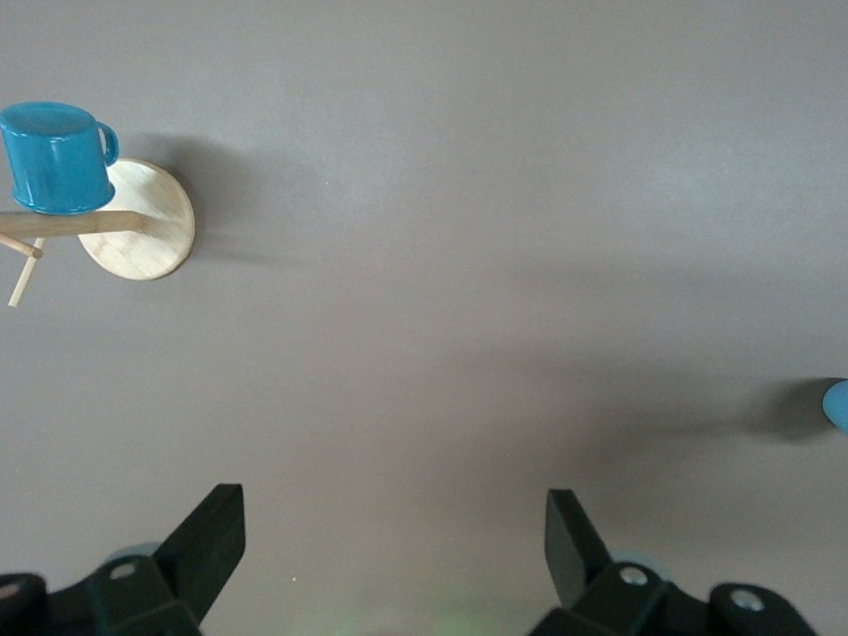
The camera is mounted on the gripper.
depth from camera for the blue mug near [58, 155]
16.1 in
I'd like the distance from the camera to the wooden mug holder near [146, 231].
22.2 in
